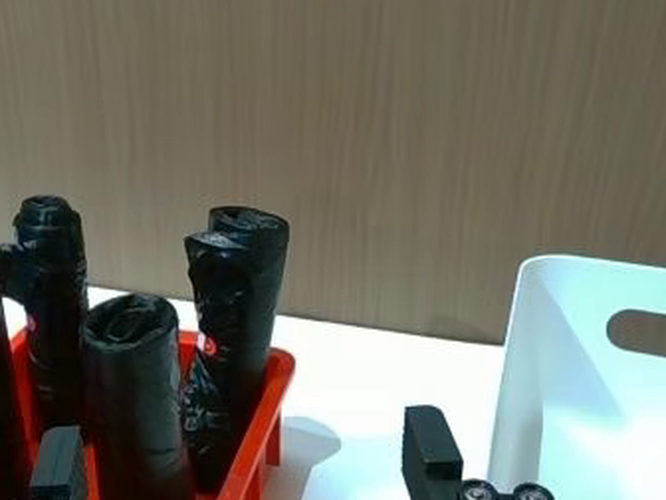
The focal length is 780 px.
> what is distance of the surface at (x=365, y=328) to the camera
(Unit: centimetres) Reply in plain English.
The estimated depth of the surface at (x=365, y=328) from the camera is 65.5 centimetres.
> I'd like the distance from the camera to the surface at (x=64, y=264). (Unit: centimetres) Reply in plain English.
From the lens, the surface at (x=64, y=264) is about 43.8 centimetres away.
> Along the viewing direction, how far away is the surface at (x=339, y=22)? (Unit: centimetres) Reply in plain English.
The distance from the camera to the surface at (x=339, y=22) is 55.2 centimetres.
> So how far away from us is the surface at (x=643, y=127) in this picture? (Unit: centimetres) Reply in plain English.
Looking through the camera, the surface at (x=643, y=127) is about 54.3 centimetres away.
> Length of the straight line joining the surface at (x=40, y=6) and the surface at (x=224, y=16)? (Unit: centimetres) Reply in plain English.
The surface at (x=224, y=16) lies at a distance from the surface at (x=40, y=6) of about 15.7 centimetres.
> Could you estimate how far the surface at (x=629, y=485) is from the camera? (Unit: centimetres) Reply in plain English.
The image puts the surface at (x=629, y=485) at a depth of 49.4 centimetres.
